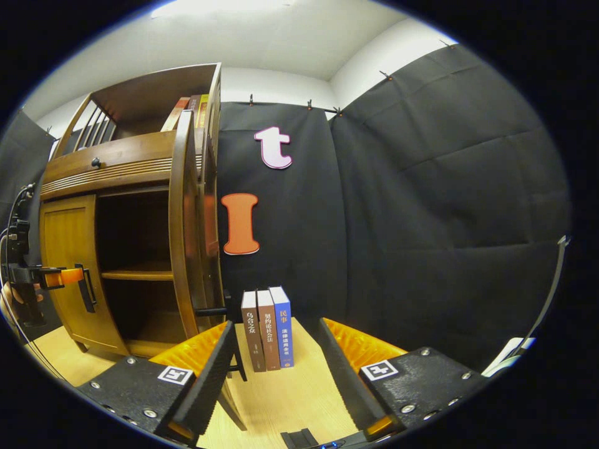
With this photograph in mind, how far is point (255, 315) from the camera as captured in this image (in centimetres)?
38.4

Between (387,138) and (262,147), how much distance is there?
51.5 centimetres

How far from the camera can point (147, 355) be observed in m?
0.27

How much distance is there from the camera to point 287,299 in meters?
0.42

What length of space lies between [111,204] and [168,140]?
0.26 meters

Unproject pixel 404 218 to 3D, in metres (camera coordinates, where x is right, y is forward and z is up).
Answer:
(0.360, 0.621, 0.025)

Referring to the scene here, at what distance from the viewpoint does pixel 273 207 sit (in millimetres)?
788

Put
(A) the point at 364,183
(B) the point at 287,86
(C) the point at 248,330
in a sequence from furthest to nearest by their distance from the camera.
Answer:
1. (B) the point at 287,86
2. (A) the point at 364,183
3. (C) the point at 248,330

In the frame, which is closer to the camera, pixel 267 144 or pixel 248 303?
pixel 248 303

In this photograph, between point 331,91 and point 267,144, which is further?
point 331,91

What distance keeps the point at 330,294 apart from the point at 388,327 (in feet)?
1.03

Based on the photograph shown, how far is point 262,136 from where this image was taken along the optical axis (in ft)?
2.60

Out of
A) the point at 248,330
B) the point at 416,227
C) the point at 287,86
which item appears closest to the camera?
the point at 248,330

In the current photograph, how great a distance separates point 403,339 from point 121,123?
1522 mm

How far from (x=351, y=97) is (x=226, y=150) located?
46.99 inches

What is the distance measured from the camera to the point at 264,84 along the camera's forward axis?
1.17 m

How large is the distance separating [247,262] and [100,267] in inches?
21.57

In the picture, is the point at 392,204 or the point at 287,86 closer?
the point at 392,204

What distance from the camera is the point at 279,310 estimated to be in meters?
0.40

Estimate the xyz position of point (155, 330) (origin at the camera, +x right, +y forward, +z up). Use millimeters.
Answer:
(-405, 392, -355)

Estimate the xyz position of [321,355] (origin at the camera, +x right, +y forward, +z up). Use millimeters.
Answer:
(81, 457, -422)

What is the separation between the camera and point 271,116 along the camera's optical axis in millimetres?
825

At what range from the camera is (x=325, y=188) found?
0.85m
